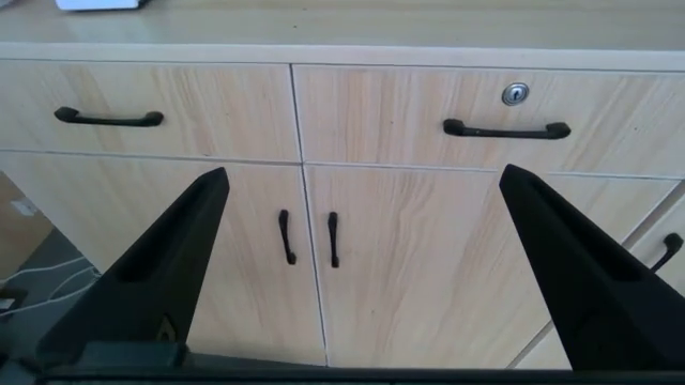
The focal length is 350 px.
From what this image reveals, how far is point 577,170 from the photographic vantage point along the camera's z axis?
1.280 feet

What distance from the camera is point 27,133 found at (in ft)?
1.342

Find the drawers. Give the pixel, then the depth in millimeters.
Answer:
(151, 107), 360 millimeters

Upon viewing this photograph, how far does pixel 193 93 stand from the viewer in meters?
0.343

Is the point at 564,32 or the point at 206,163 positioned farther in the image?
the point at 206,163

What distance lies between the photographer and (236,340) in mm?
942

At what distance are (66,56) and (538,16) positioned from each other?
451 mm

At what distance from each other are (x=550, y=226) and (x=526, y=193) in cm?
1.7

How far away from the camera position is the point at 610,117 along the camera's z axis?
336 millimetres

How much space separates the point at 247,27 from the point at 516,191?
30.3cm

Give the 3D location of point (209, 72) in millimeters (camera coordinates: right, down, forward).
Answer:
(-122, -113, 323)

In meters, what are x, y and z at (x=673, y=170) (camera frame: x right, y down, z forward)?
(0.365, -0.026, 0.380)

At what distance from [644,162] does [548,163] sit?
3.94 inches

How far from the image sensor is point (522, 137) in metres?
0.337

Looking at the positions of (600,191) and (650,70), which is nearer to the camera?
(650,70)

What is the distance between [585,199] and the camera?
426mm

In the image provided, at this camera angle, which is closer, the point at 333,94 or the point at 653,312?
the point at 653,312

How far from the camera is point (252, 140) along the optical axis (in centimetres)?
38.2
